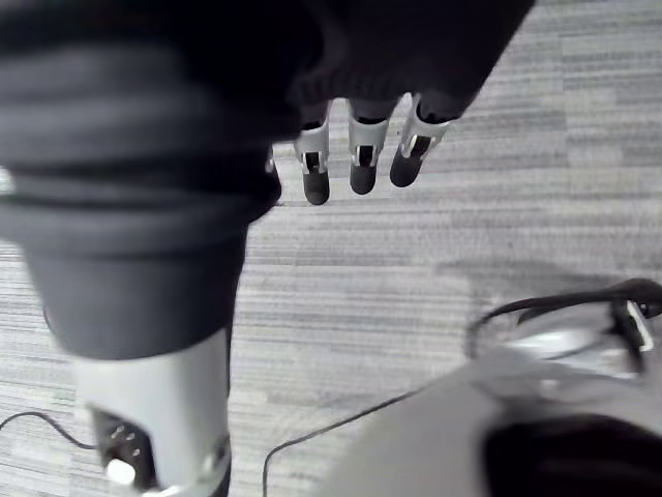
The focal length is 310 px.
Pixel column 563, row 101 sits 58.4 centimetres from the camera.
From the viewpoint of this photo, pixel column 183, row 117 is 5.0 centimetres away.
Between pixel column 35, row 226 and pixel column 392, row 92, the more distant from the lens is pixel column 392, row 92.
